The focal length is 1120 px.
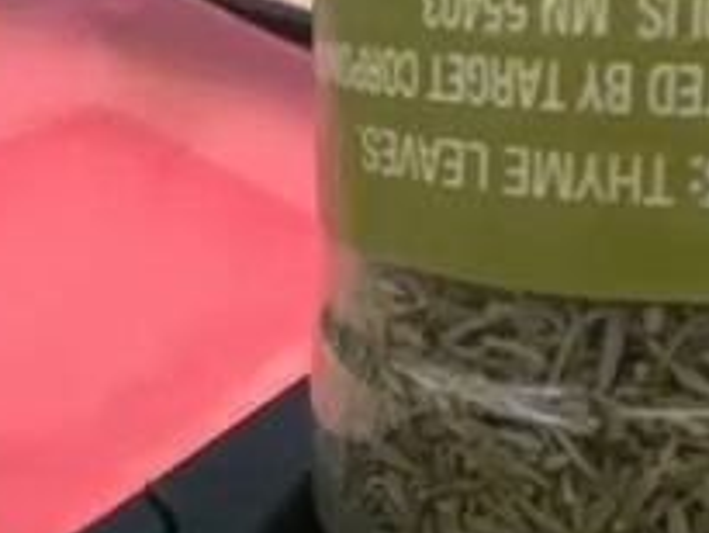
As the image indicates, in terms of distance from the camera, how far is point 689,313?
0.059 meters

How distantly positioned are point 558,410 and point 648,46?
0.020 meters

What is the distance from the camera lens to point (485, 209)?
61 mm

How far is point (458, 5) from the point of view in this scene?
0.197 feet

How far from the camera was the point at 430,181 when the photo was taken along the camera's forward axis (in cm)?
6.3

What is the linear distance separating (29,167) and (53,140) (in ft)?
0.087

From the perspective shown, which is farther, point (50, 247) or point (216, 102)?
point (216, 102)

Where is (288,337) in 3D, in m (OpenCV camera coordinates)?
(-0.021, 0.024, 0.399)

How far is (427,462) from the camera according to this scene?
0.067 meters

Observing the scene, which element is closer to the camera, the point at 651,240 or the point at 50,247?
the point at 651,240

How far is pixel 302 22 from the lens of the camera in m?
0.667

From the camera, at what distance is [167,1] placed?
513 millimetres

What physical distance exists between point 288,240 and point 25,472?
0.220 meters

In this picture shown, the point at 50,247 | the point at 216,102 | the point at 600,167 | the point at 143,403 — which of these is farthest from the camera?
the point at 216,102

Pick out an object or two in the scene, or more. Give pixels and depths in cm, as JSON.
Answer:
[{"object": "thyme jar", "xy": [662, 91], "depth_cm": 5.6}]

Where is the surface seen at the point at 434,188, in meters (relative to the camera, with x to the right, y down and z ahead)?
(0.005, -0.004, 0.063)

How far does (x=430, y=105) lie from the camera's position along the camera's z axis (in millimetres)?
62
